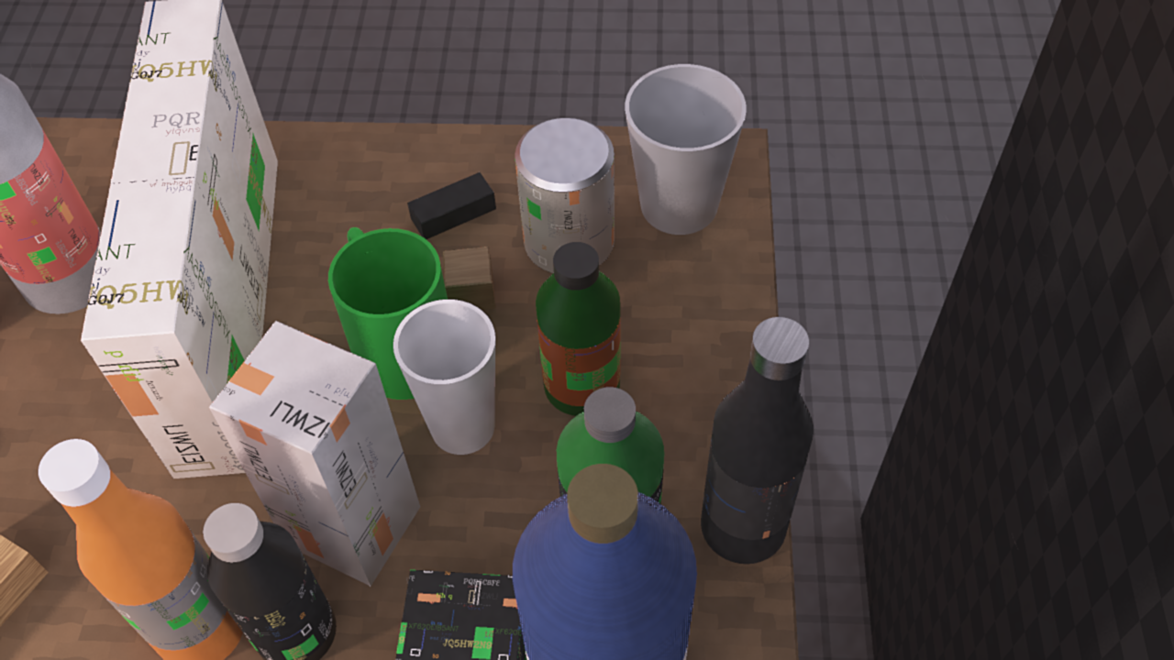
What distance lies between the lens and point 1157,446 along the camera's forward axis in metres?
0.739

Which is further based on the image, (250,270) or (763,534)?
(250,270)

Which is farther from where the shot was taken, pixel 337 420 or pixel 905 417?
pixel 905 417

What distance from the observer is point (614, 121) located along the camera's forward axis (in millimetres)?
2152

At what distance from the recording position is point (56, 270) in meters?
0.907

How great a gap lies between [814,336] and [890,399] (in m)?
0.154

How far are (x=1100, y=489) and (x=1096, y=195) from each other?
20.8 cm

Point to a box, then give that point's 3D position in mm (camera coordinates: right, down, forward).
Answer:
[183, 236], at (-256, -60, 755)

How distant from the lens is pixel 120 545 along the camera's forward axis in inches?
25.54

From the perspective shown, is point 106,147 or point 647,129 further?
point 106,147

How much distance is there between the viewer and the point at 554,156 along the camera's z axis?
882mm

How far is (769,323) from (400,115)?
5.366ft

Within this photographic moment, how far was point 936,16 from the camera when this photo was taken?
2.291 m

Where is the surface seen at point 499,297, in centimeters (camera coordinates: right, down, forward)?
(-7.0, -2.6, 94.6)

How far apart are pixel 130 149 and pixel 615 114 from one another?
1437 mm

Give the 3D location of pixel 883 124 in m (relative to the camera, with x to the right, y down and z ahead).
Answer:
(0.532, -0.369, 2.134)

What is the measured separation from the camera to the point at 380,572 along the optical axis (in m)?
0.817

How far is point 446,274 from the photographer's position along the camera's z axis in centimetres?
91.5
